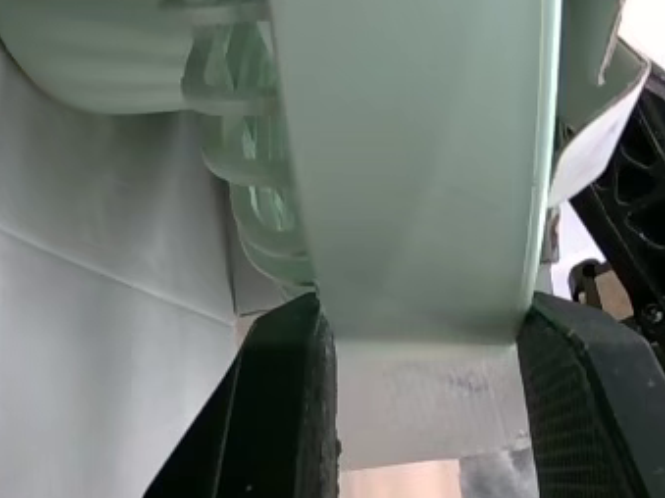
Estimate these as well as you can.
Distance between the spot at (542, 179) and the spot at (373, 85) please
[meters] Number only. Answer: 0.019
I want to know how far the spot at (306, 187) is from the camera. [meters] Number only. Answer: 0.076
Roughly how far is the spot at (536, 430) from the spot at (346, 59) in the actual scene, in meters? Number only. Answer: 0.045
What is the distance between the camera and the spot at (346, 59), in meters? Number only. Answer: 0.068
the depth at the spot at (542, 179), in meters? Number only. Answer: 0.074
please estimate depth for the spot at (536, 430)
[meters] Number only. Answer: 0.084
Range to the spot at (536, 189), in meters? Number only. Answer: 0.075
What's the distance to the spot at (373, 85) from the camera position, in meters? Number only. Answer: 0.069
